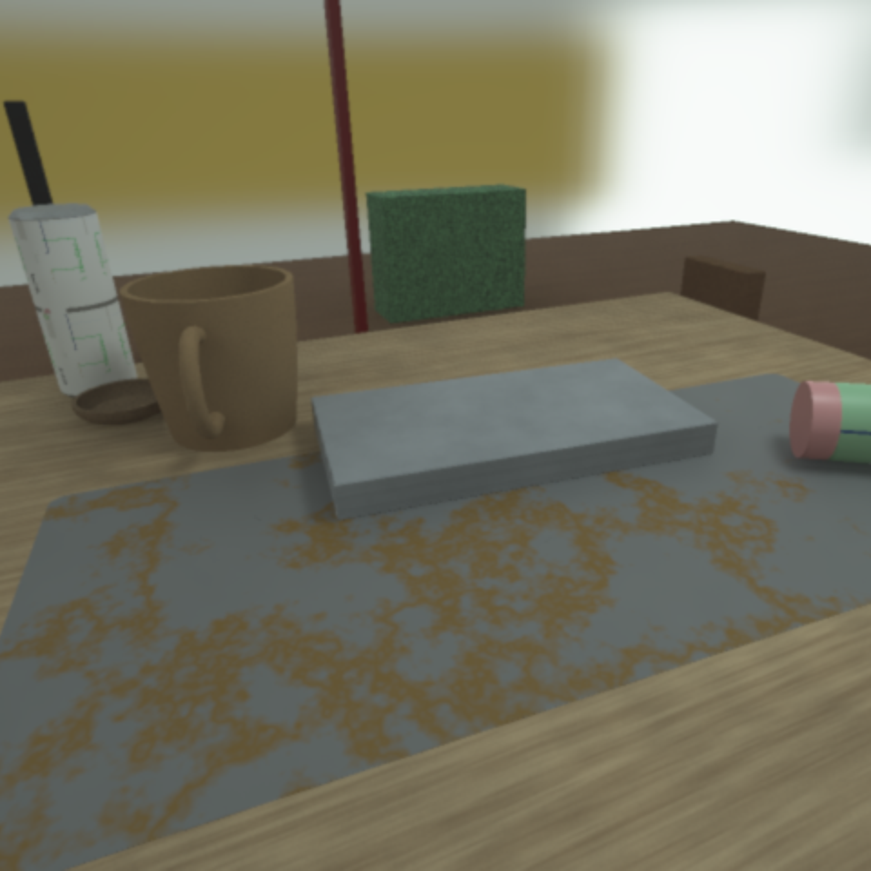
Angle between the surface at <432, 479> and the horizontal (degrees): 89
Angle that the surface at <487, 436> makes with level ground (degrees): 0
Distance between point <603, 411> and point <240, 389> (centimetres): 22.0
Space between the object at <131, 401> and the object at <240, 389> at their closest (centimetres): 1.3
